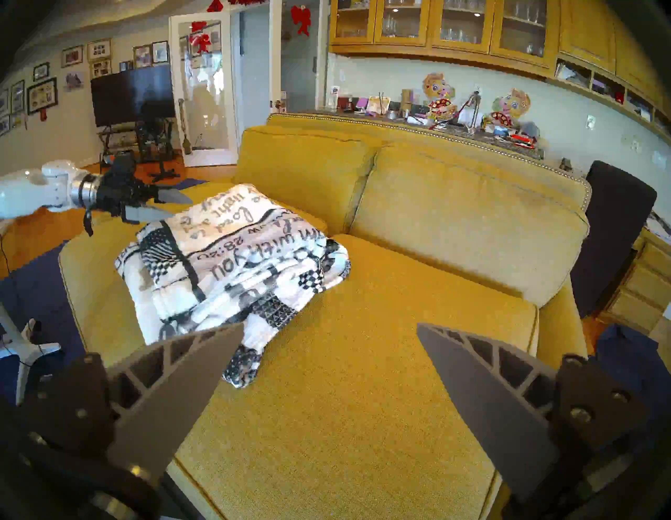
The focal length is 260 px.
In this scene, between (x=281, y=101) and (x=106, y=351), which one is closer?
(x=106, y=351)

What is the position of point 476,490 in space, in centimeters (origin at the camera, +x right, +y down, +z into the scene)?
(18.0, 28.8, 24.7)

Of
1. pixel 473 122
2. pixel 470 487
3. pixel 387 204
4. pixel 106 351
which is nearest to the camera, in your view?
pixel 470 487

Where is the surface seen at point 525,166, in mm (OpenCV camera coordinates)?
(624, -292, 732)

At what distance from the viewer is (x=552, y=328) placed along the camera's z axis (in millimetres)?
540

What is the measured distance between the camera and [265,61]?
275.0cm

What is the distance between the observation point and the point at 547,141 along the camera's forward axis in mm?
1626

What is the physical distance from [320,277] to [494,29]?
2.032 meters

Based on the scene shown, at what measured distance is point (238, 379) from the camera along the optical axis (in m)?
0.329

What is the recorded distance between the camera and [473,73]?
5.634 feet

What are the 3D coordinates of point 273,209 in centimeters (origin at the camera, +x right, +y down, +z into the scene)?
(-11.7, -9.8, 51.7)

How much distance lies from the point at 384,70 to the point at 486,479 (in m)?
2.653

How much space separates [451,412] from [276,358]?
26.7cm

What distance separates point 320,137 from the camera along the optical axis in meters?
0.901

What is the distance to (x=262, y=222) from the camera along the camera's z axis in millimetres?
505

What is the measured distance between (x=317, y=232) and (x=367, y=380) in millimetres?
256

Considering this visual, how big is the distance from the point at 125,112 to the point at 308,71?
3219 millimetres

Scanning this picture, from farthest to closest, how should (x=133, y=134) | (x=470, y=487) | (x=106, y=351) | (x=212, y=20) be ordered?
(x=133, y=134)
(x=212, y=20)
(x=106, y=351)
(x=470, y=487)

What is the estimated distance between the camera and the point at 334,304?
48.7cm

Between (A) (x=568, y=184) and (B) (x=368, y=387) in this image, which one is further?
(A) (x=568, y=184)

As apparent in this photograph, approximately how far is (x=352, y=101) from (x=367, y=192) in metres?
1.700

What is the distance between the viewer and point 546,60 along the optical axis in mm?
1196

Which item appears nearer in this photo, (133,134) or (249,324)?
(249,324)
